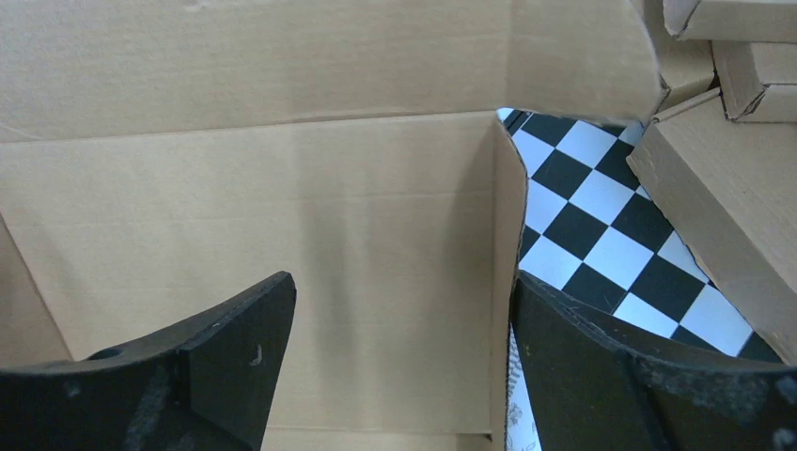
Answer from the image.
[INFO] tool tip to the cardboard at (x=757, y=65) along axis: 15 centimeters
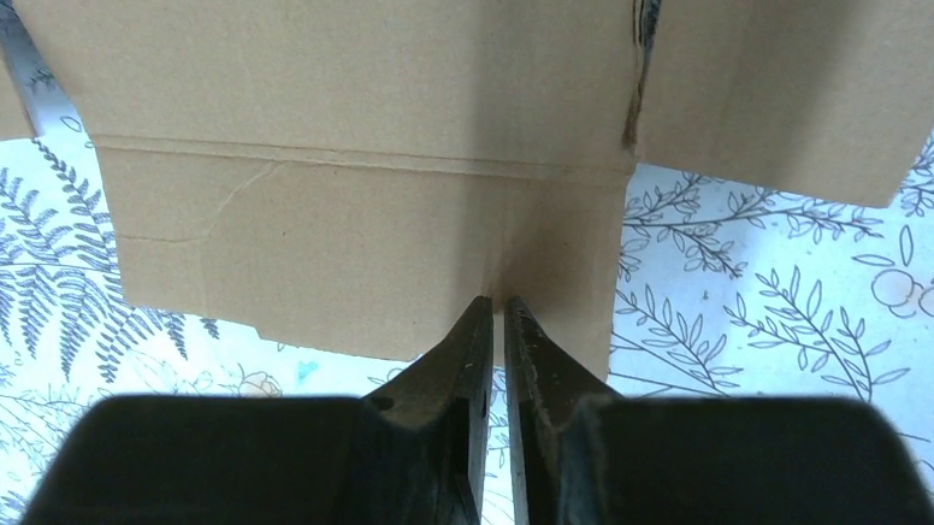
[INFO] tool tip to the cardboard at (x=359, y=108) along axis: 4 centimeters
